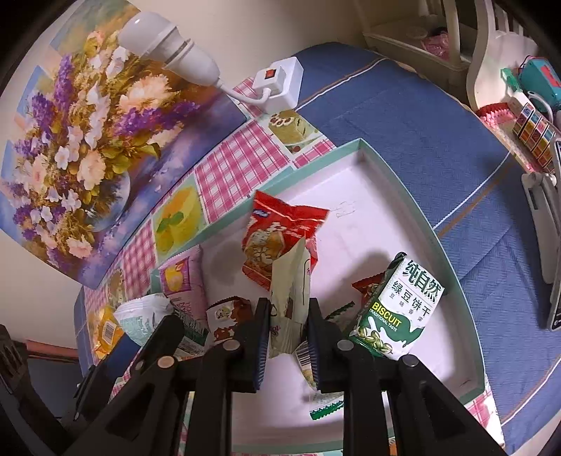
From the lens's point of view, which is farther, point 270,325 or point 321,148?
point 321,148

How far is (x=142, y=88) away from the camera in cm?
18.5

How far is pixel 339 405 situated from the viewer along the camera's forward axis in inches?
5.13

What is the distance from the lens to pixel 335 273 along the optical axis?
172mm

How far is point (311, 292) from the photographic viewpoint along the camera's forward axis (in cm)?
17.7

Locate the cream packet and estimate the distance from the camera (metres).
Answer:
(291, 281), 0.105 metres

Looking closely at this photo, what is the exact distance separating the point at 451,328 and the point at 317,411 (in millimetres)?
122

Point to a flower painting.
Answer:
(87, 140)

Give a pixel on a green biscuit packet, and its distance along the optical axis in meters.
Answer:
[399,309], 0.112 meters

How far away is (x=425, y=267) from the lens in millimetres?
140

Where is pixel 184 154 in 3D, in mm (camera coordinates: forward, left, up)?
(284, 154, 143)

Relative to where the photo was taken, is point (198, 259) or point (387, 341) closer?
point (387, 341)

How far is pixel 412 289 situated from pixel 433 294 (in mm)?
19

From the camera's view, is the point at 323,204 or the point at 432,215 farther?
the point at 323,204

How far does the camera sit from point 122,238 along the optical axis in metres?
0.349

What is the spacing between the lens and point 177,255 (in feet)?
0.730

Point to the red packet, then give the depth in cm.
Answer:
[276, 235], 15.8 cm

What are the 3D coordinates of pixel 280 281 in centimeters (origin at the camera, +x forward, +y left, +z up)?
(11.0, 0.2, -1.8)

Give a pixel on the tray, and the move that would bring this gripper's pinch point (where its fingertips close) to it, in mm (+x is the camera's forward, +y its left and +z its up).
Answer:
(392, 178), offset (17, -83, 90)

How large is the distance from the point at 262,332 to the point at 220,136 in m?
0.295

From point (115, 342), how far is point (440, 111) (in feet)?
1.911

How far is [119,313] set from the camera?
12.8 cm

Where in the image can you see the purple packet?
[182, 284]
